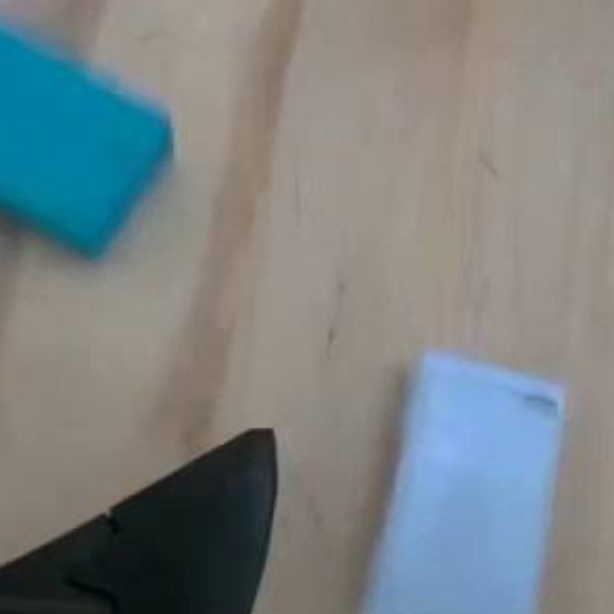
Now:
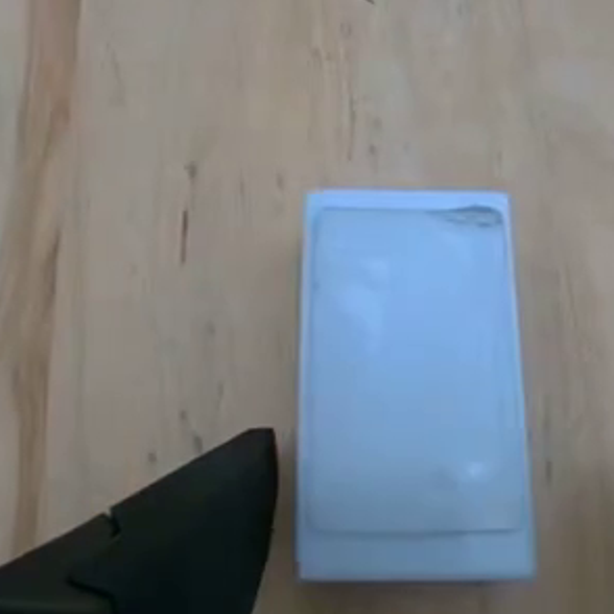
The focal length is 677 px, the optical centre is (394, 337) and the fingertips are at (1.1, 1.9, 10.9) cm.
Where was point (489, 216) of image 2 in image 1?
[550, 407]
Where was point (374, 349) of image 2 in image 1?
[452, 493]
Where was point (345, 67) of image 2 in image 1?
[471, 234]
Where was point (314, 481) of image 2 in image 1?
[393, 578]
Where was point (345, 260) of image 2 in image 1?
[443, 416]
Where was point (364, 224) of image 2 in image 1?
[462, 389]
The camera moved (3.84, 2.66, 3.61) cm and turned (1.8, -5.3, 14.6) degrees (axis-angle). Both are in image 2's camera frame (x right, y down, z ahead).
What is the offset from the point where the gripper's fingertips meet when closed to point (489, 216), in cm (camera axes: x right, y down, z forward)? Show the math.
Match in image 1: (550, 407)
Lens distortion: small
Without the rotation = (550, 407) rotated by (-1.8, 5.3, -14.6) degrees = (633, 380)
Shift in y = 380 - 216 = 164 px
Pixels from centre = 380 - 337 = 43 px
Depth = (focal length * move down - pixels from centre * move ahead) / shift = (677 * 2.66 - 43 * 3.61) / 164 = (1800.82 - 155.23) / 164 = 1645.59 / 164 = 10.0 cm
Right of the camera = (x - centre x) * depth / focal length = (489 - 394) * 10.0 / 677 = 1.4 cm
Down from the camera = (y - centre y) * depth / focal length = (216 - 337) * 10.0 / 677 = -1.8 cm
Offset = (right, down, depth) - fingertips = (1.4, -1.8, 10.0) - (1.1, 1.9, 10.9) = (0.3, -3.7, -0.9) cm
If I closed now, would that point be between the fingertips? no
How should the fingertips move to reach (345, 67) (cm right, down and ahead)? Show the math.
Match in image 1: (471, 234)
Lens distortion: small
Without the rotation = (471, 234) rotated by (-1.8, 5.3, -14.6) degrees = (508, 230)
Shift in x = 508 - 345 = 163 px
Pixels from centre = 508 - 394 = 114 px
Depth = (focal length * move right - pixels from centre * move ahead) / shift = (677 * 3.84 - 114 * 3.61) / 163 = (2599.68 - 411.54) / 163 = 2188.14 / 163 = 13.4 cm
Right of the camera = (x - centre x) * depth / focal length = (345 - 394) * 13.4 / 677 = -1.0 cm
Down from the camera = (y - centre y) * depth / focal length = (67 - 337) * 13.4 / 677 = -5.3 cm
Offset = (right, down, depth) - fingertips = (-1.0, -5.3, 13.4) - (1.1, 1.9, 10.9) = (-2.1, -7.2, 2.5) cm
If I closed now, would that point be between the fingertips? no
